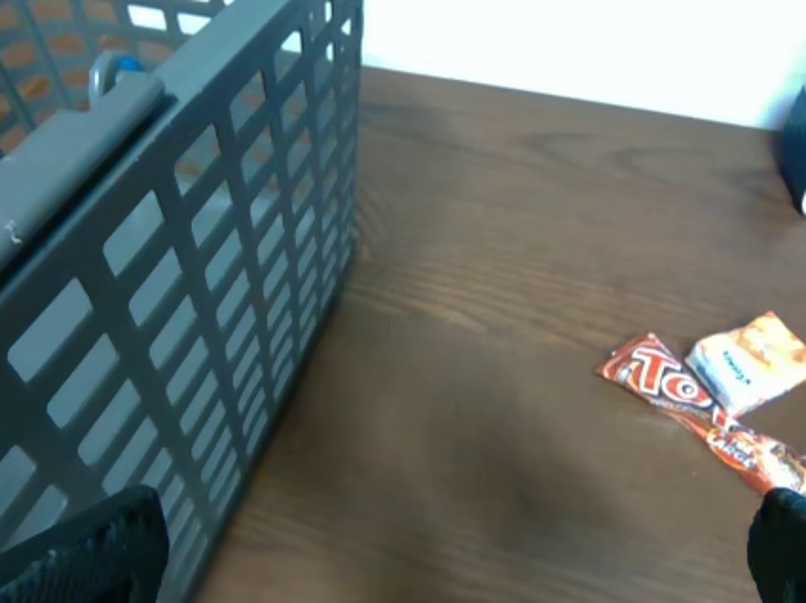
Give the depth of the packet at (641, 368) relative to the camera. 16.2 in
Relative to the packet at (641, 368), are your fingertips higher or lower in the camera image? Lower
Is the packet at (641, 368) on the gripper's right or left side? Right
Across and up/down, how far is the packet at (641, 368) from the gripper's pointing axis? Right 4.9 in; down 5.8 in
